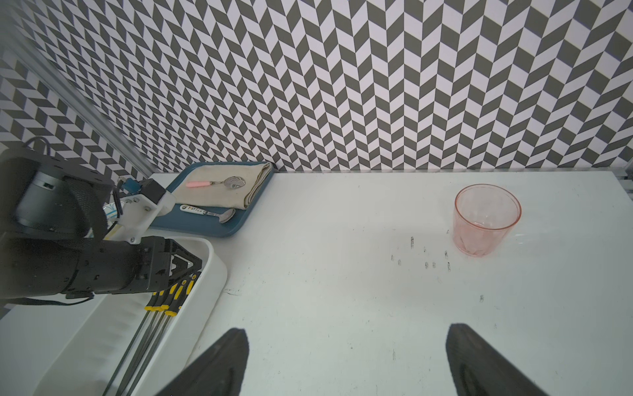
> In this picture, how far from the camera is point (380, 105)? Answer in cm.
40.9 cm
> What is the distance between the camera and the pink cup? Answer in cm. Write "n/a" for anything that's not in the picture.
32.4 cm
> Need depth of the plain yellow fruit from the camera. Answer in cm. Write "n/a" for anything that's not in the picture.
n/a
